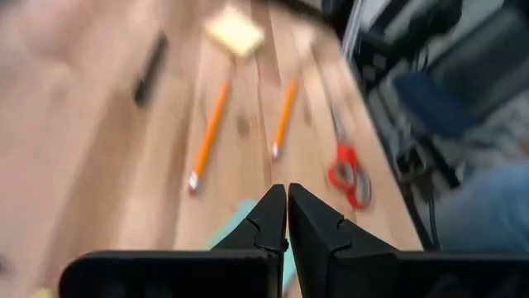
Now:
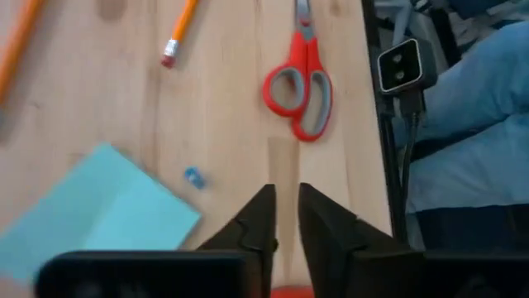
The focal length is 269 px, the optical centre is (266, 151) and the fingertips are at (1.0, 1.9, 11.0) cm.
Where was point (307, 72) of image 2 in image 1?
[352, 166]
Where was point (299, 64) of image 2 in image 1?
[347, 161]
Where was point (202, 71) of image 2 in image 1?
[292, 165]
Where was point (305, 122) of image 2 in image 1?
[356, 196]
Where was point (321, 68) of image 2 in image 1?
[359, 166]
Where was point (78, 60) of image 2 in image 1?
[231, 157]
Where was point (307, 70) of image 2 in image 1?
[352, 165]
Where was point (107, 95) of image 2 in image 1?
[245, 176]
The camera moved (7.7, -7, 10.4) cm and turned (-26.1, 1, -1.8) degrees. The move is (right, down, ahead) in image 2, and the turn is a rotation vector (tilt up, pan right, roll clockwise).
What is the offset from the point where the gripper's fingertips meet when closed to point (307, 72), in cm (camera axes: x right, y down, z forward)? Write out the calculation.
Match in image 1: (352, 166)
Lens distortion: small
Without the rotation = (352, 166) rotated by (26.1, -1, 1.8) degrees = (355, 41)
Disparity in x = 355 - 307 = 48 px
Pixels from centre = 355 - 266 = 89 px
Depth = (focal length · move right - pixels from centre · move ahead) / disparity = (269 · 7.7 - 89 · 10.4) / 48 = (2071.3 - 925.6) / 48 = 1145.7 / 48 = 23.9 cm
Right of the camera = (x - centre x) · depth / focal length = (307 - 266) · 23.9 / 269 = 3.6 cm
Down from the camera = (y - centre y) · depth / focal length = (72 - 151) · 23.9 / 269 = -7.0 cm
Offset = (right, down, depth) - fingertips = (3.6, -7.0, 23.9) - (1.0, 1.9, 11.0) = (2.6, -8.9, 12.9) cm
If I closed now, would that point be between the fingertips? no
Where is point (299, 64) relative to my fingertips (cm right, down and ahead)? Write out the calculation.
Match in image 1: (347, 161)
Lens distortion: small
Without the rotation = (347, 161) rotated by (26.1, -1, 1.8) degrees = (351, 35)
Disparity in x = 351 - 299 = 52 px
Pixels from centre = 351 - 266 = 85 px
Depth = (focal length · move right - pixels from centre · move ahead) / disparity = (269 · 7.7 - 85 · 10.4) / 52 = (2071.3 - 884) / 52 = 1187.3 / 52 = 22.8 cm
Right of the camera = (x - centre x) · depth / focal length = (299 - 266) · 22.8 / 269 = 2.8 cm
Down from the camera = (y - centre y) · depth / focal length = (64 - 151) · 22.8 / 269 = -7.4 cm
Offset = (right, down, depth) - fingertips = (2.8, -7.4, 22.8) - (1.0, 1.9, 11.0) = (1.8, -9.3, 11.8) cm
If I closed now, would that point be between the fingertips? no
